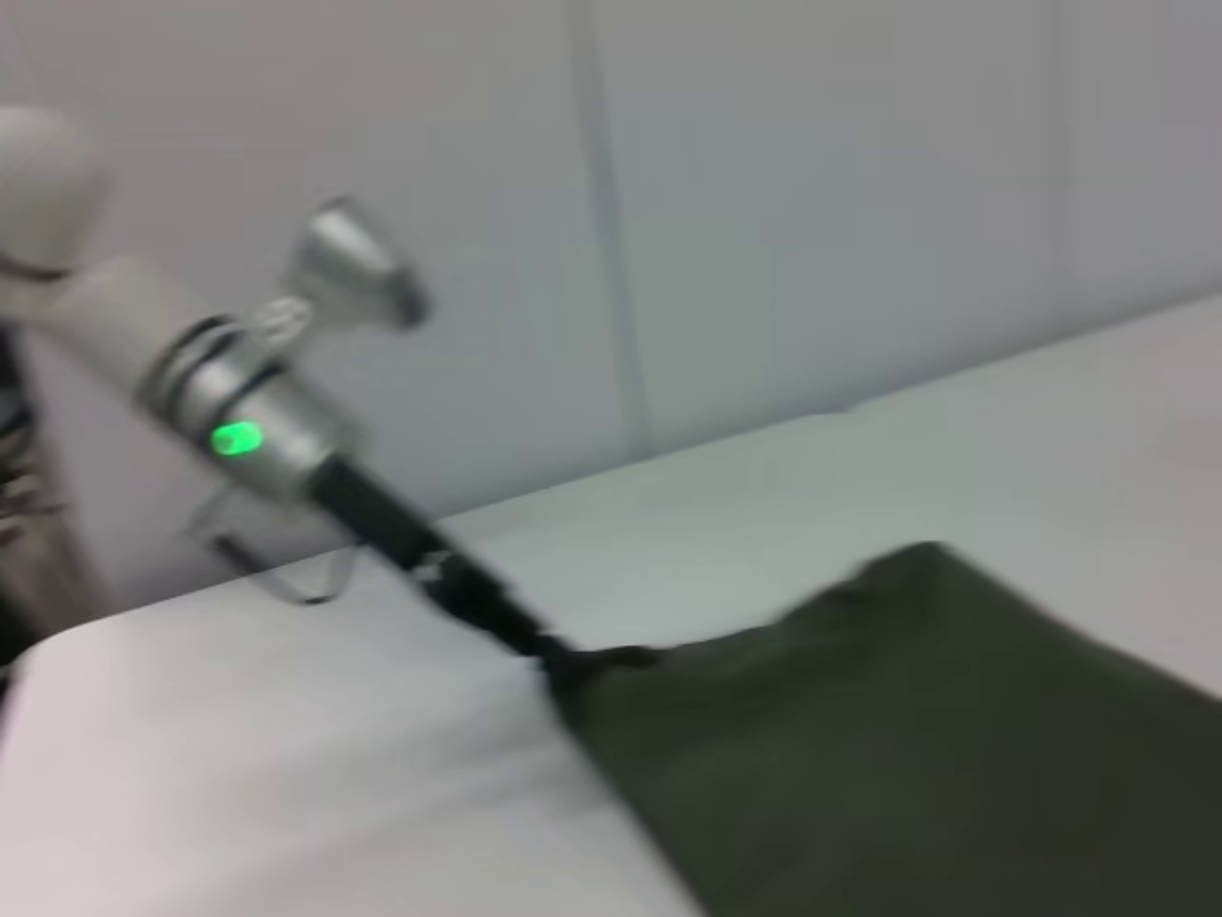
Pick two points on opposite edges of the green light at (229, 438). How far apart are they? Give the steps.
Physical size ≈ 2.3 cm
Opposite edges: (210, 438), (264, 438)
Size in pixels = 264 - 210 = 54 px
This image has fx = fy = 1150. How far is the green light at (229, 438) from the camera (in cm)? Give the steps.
Distance = focal length · physical size / size in pixels = 1150 · 2.3 / 54 = 49.0 cm
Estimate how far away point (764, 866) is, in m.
0.424
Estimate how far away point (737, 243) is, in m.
0.869
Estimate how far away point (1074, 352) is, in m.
0.936
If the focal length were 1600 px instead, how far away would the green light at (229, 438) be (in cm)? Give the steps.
Distance = focal length · physical size / size in pixels = 1600 · 2.3 / 54 = 68.1 cm
